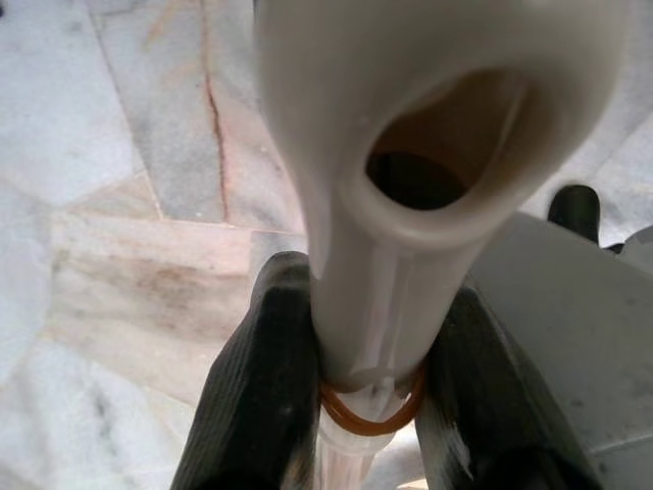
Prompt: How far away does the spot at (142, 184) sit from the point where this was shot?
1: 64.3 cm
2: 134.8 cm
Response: 1: 64.3 cm

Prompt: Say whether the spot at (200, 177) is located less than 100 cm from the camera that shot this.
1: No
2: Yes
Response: 2: Yes

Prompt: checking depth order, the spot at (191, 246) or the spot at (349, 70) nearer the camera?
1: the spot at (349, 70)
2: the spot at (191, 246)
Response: 1: the spot at (349, 70)

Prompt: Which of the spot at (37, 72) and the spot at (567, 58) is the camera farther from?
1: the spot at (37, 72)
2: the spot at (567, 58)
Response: 1: the spot at (37, 72)

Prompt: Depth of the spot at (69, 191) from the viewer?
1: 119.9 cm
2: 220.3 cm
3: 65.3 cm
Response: 3: 65.3 cm

